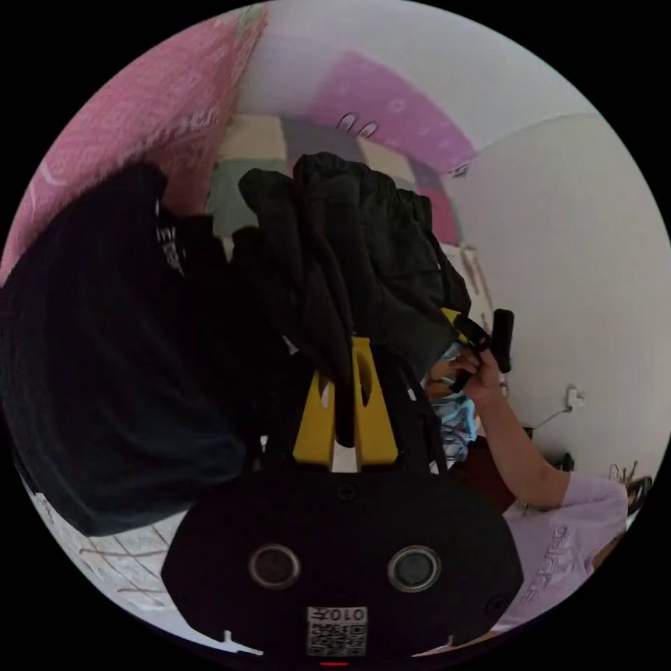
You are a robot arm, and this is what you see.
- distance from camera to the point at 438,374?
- I'd estimate 61.6 cm.
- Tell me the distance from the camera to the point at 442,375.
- Its depth is about 61.1 cm.
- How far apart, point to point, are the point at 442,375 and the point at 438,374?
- That's roughly 1.3 cm.
